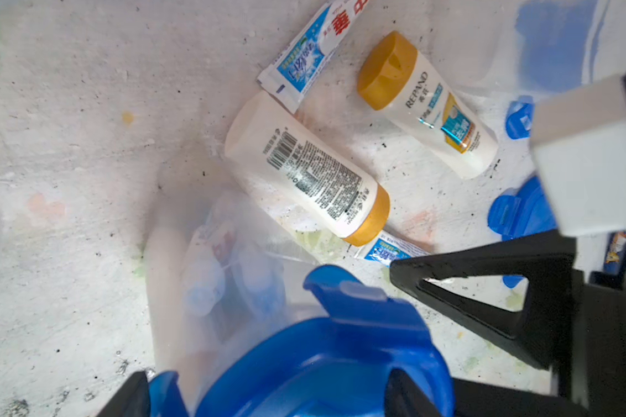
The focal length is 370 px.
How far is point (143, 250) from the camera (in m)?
0.214
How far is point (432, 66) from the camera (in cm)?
25.9
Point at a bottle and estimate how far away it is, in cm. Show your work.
Pixel: (402, 87)
Opposite edges: (406, 131), (449, 88)
Apparent size = √((449 − 406)² + (131 − 88)²) = 61 px
True size ≈ 3.8 cm
Depth = focal length × true size ÷ apparent size = 370 × 3.8 ÷ 61 = 23.0 cm
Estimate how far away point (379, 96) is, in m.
0.228
